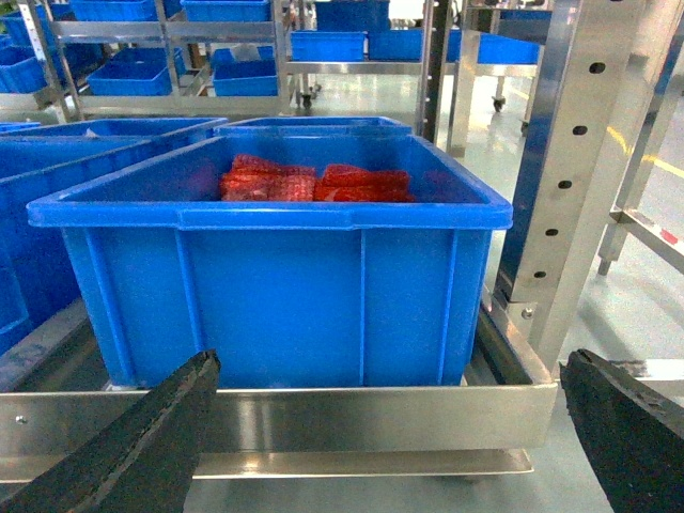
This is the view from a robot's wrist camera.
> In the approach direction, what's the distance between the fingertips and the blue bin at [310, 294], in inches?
7.8 inches in the pointing direction.
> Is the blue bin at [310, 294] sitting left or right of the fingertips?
That's left.
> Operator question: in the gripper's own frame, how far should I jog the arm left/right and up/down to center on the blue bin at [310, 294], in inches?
The gripper should go 1.7 inches to the left and 4.5 inches down.
